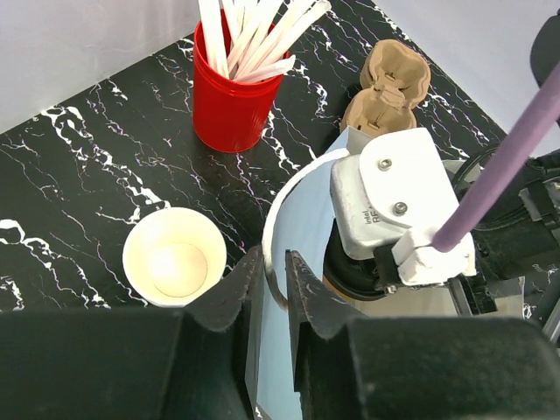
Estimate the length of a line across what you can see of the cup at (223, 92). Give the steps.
Real size ~ 9.7 cm
Edges: (193, 81), (270, 109)
Size in the image = sqrt((270 - 193)**2 + (109 - 81)**2) = 82 px
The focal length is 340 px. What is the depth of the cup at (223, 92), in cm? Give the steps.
Depth = focal length * real size / size in the image = 340 * 9.7 / 82 = 40.2 cm
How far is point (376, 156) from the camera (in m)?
0.138
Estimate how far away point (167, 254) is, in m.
0.299
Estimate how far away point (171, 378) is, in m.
0.035
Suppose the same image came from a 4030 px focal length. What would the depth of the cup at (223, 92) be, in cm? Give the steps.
Depth = focal length * real size / size in the image = 4030 * 9.7 / 82 = 476.7 cm
